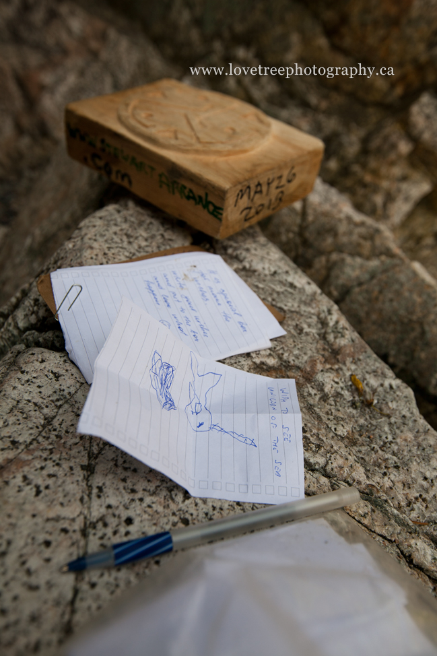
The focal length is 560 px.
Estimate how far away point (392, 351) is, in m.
0.452
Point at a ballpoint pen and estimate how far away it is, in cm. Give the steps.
Location: (213, 530)
Edge pixels: (61, 570), (358, 494)
Span in the image = sqrt((358 - 61)**2 + (570 - 494)**2) = 307 px
Actual span ~ 13.2 cm
Depth = focal length * actual span / span in the image = 560 * 13.2 / 307 = 24.1 cm
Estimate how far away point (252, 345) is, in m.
0.339
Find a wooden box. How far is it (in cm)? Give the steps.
Location: (194, 152)
Edge pixels: (65, 120), (314, 180)
Span in the image = sqrt((314 - 65)**2 + (180 - 120)**2) = 256 px
Actual span ~ 18.7 cm
Depth = focal length * actual span / span in the image = 560 * 18.7 / 256 = 40.9 cm
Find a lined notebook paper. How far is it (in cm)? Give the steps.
Location: (165, 299)
Edge pixels: (54, 299), (271, 313)
Span in the image = sqrt((271 - 54)**2 + (313 - 299)**2) = 217 px
Actual span ~ 13.3 cm
Depth = focal length * actual span / span in the image = 560 * 13.3 / 217 = 34.3 cm
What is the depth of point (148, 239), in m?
0.404
